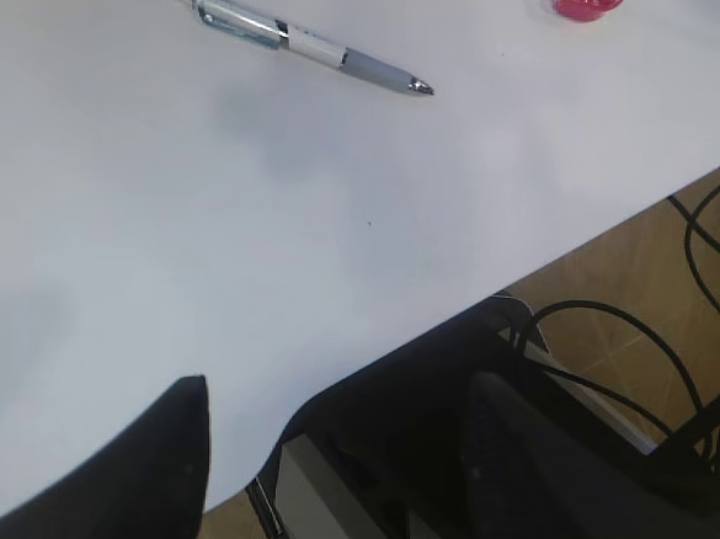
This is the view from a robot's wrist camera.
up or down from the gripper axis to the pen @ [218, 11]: up
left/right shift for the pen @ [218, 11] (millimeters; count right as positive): -61
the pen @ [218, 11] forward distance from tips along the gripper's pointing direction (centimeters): 24.3
